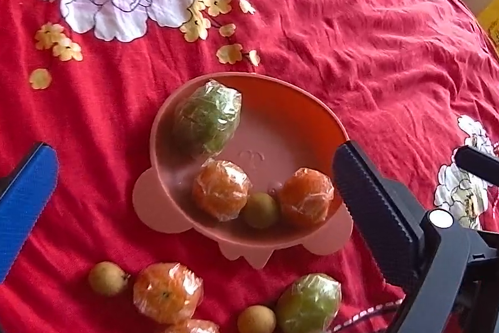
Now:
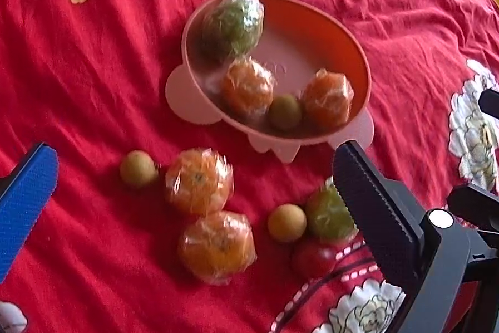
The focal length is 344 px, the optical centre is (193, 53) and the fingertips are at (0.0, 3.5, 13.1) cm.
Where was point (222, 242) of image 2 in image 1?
out of view
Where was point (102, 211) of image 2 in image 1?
[73, 317]
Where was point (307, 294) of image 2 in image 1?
out of view
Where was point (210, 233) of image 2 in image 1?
out of view
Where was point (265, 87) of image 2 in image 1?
[238, 193]
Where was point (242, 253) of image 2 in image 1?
out of view
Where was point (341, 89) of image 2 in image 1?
[320, 192]
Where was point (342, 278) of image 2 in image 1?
out of view
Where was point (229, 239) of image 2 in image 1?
out of view
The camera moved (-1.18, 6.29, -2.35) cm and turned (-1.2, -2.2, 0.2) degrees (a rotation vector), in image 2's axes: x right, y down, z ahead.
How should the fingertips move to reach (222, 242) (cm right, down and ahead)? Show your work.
Match in image 1: out of view, so can't triangulate
Depth ~ 16.5 cm
Right of the camera ~ 1.6 cm
Down from the camera ~ 10.2 cm
From the fingertips = (right, down, depth) - fingertips = (1.6, 10.2, 16.5) - (0.0, 3.5, 13.1) = (1.6, 6.7, 3.4) cm
Between the fingers? no
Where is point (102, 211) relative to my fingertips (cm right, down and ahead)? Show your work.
Match in image 1: (73, 317)
Lens distortion: too large to triangulate
Depth ~ 18.1 cm
Right of the camera ~ -5.3 cm
Down from the camera ~ 9.3 cm
From the fingertips = (right, down, depth) - fingertips = (-5.3, 9.3, 18.1) - (0.0, 3.5, 13.1) = (-5.3, 5.8, 5.0) cm
Between the fingers? no
